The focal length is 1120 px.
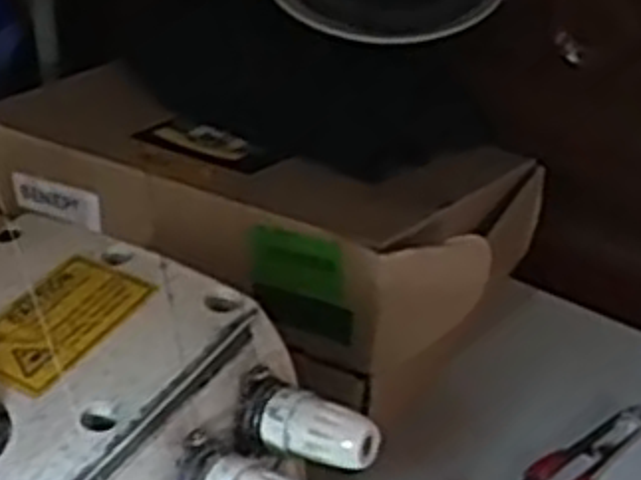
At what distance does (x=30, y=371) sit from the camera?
0.351 meters

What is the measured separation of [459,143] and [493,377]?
0.435ft

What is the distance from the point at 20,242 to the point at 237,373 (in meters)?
0.103

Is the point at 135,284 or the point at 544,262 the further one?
the point at 544,262

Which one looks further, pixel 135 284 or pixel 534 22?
pixel 534 22

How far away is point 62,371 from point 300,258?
0.614 feet

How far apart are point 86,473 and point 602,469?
0.325m

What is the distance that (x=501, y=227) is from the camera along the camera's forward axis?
0.657 m

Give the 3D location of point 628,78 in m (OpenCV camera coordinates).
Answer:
(0.158, -0.084, 0.599)

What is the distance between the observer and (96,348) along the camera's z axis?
36.1 centimetres

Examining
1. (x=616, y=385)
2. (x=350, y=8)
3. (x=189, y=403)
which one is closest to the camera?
(x=189, y=403)

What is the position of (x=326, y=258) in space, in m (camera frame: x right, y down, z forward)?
(0.002, 0.008, 0.513)

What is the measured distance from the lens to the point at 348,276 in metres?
0.510

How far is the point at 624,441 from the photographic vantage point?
1.919 feet

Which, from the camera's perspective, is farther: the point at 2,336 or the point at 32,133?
the point at 32,133

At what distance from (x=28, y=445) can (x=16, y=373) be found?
0.099 feet

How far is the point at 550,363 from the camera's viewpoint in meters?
0.628

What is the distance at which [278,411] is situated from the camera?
369 millimetres

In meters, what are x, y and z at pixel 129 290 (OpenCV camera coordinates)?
(-0.065, 0.017, 0.381)

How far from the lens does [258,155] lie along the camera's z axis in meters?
0.604

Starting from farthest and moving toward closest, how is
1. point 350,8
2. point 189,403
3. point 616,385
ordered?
point 616,385
point 350,8
point 189,403

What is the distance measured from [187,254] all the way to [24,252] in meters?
0.159

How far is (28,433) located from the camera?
13.06 inches
